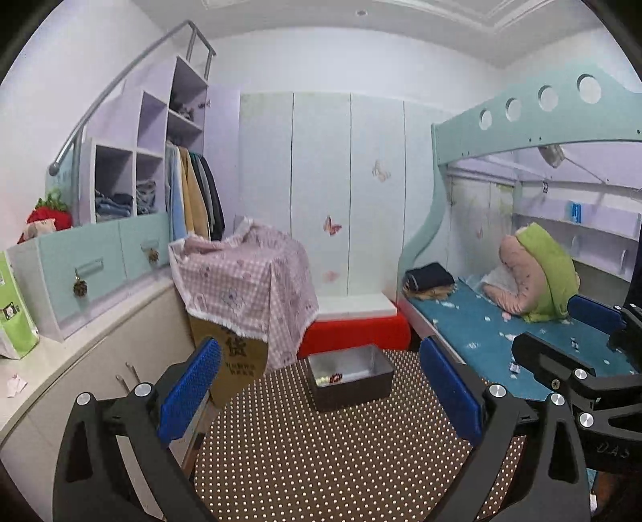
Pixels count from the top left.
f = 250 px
- Compare the depth of the point at column 413, row 155 and the point at column 131, row 337. Which is farther?
= point at column 413, row 155
- dist the point at column 380, row 321 to the point at column 131, row 337 (m)?
= 1.33
- What's the distance to the point at column 256, row 406 from the camera position (m)?
= 0.40
- Distance, the point at column 256, row 406 to the point at column 337, row 200 (m)?
= 1.46
- The point at column 238, row 249 or the point at column 337, row 200, which one's closer?
= point at column 238, row 249
- Which one's nearer, the point at column 199, row 304 or the point at column 380, row 321?
= point at column 199, row 304
- Measure how far the point at column 413, row 155 and the point at column 199, row 304 are from each other. Measure in m.
= 1.66
